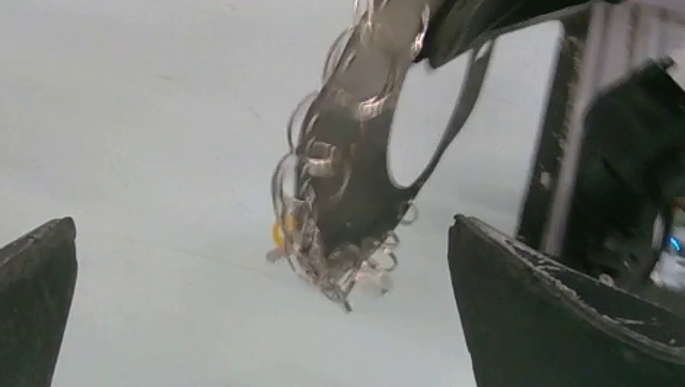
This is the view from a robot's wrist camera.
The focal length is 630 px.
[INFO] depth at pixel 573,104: 26.5 inches.
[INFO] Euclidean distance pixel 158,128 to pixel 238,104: 3.5 inches.
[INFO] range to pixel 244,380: 19.1 inches.
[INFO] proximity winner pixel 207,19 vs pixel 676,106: Pixel 676,106.
